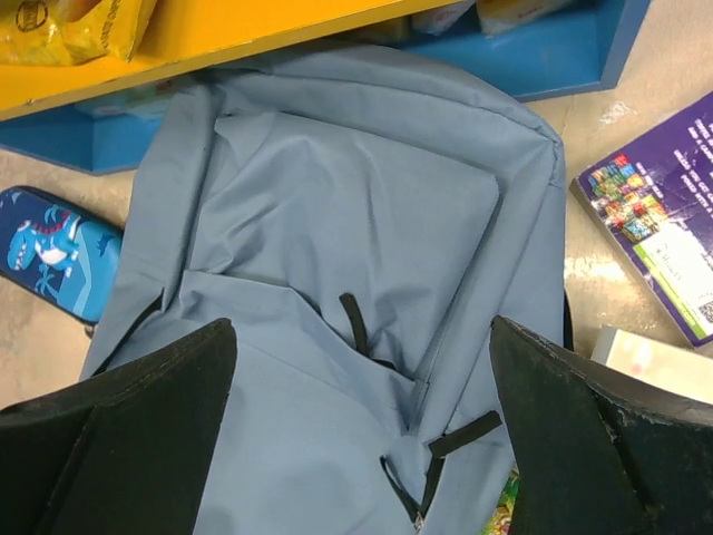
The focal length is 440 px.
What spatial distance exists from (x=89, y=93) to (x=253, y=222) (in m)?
0.140

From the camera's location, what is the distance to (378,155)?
280mm

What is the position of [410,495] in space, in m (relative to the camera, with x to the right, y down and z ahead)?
(0.030, 0.145, 0.286)

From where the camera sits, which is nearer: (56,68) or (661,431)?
(661,431)

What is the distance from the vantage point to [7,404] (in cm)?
51.1

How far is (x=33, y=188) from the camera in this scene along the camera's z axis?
0.475 meters

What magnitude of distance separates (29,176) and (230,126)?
0.358 metres

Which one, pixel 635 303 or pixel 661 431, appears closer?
pixel 661 431

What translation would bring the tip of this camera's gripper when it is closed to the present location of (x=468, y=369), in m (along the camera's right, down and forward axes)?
(0.063, 0.039, 0.113)

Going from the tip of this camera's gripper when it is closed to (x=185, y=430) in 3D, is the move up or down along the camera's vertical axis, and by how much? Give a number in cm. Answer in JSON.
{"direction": "down", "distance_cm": 2.0}

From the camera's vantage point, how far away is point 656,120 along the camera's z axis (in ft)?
0.967

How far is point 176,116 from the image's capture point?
360mm

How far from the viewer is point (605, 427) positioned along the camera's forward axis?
7.7cm

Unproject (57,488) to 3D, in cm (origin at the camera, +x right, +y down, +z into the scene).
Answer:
(-4.5, 3.1, 6.4)

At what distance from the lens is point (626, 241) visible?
10.90 inches

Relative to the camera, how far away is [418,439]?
10.95 inches

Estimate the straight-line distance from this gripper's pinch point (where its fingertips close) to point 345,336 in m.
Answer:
0.153

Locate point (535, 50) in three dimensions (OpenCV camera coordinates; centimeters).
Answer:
(12.3, -16.2, 31.4)

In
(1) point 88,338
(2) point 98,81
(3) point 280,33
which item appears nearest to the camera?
(3) point 280,33

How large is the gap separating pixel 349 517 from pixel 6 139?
436 millimetres

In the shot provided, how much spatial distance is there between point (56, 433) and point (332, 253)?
0.236m

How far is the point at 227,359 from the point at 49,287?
40.4 cm

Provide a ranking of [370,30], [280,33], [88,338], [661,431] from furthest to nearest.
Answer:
[88,338] > [370,30] > [280,33] > [661,431]

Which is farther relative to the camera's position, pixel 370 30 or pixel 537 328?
pixel 370 30

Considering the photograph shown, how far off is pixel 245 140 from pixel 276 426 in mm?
223

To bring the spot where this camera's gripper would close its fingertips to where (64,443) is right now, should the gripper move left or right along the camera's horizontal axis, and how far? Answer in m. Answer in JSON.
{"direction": "left", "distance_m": 0.043}

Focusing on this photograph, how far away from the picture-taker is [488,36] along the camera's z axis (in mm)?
326
